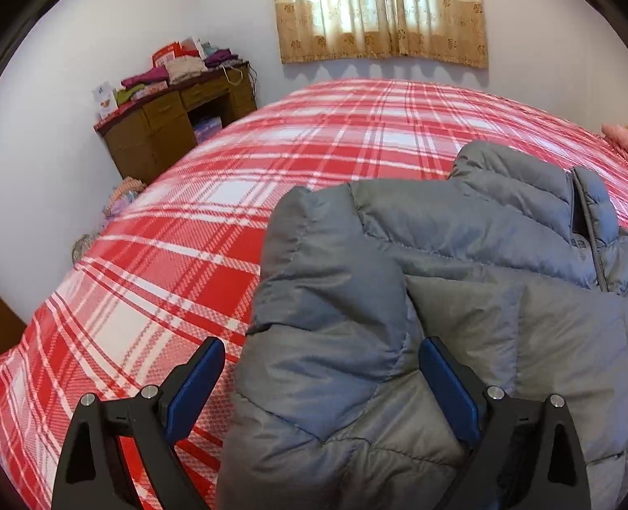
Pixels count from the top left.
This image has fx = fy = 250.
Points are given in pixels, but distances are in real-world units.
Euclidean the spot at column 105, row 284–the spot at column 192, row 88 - 1.65 m.
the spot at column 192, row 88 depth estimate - 1.23 m.
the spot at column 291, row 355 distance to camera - 0.08 m.
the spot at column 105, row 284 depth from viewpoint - 0.17 m.
